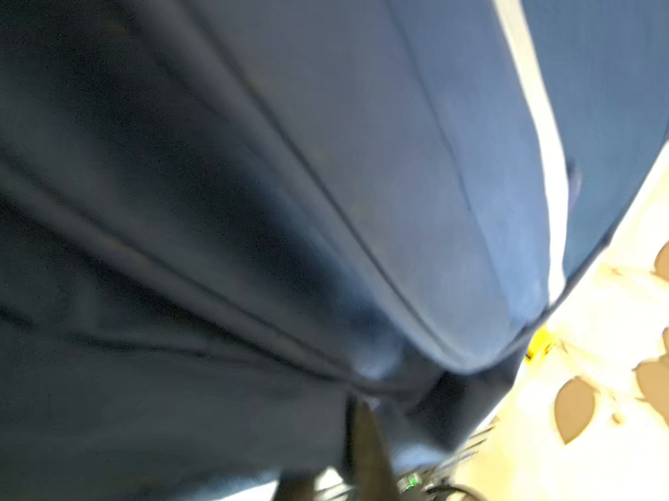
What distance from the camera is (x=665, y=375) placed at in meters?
0.498

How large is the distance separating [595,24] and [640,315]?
2.064 feet

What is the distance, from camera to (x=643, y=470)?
500 mm

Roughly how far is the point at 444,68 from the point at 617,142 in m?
0.103

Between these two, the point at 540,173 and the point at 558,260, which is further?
the point at 558,260

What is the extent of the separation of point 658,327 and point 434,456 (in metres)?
0.584

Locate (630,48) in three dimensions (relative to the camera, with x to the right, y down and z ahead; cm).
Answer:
(8.7, -5.6, 9.4)

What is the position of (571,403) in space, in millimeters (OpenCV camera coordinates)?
(398, 239, 571)

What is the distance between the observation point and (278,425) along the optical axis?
0.276ft

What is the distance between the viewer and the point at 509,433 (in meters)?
0.626

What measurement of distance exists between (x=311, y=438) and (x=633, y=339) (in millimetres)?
657

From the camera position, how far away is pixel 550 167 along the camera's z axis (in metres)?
0.093

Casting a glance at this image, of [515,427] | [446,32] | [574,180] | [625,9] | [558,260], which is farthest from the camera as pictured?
[515,427]

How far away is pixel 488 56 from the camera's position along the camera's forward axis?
0.061 m

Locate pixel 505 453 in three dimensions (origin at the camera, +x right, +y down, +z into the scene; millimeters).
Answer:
(312, 345, 626)

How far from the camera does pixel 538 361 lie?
1.998ft

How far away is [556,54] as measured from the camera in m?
0.076

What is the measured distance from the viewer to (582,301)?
57.9cm

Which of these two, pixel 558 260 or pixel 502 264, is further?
pixel 558 260

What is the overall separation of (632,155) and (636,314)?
21.78 inches

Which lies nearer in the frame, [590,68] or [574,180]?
[590,68]

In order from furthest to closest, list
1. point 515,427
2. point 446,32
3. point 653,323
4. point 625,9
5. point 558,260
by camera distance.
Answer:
point 515,427 > point 653,323 > point 558,260 > point 625,9 > point 446,32

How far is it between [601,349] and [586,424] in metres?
0.116
